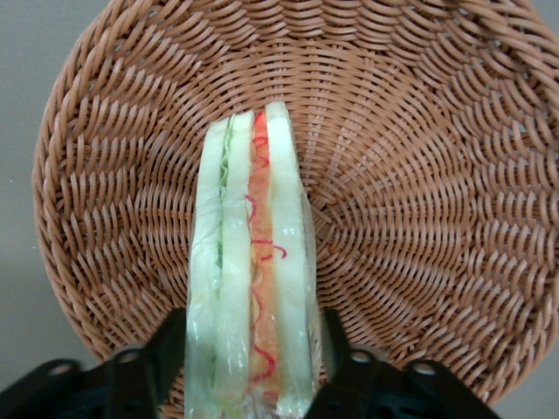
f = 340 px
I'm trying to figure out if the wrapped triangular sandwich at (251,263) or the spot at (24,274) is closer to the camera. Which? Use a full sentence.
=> Of the wrapped triangular sandwich at (251,263) and the spot at (24,274), the one in front from the camera's view is the wrapped triangular sandwich at (251,263).
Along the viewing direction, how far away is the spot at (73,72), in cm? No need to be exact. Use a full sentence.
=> From where the picture was taken, the spot at (73,72) is about 16 cm away.
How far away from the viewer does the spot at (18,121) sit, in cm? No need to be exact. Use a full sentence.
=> The z-distance from the camera to the spot at (18,121) is 23 cm.
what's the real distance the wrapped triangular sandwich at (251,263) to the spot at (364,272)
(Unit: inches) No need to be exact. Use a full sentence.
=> Between the wrapped triangular sandwich at (251,263) and the spot at (364,272), the distance is 4 in.
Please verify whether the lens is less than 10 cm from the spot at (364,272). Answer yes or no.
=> No
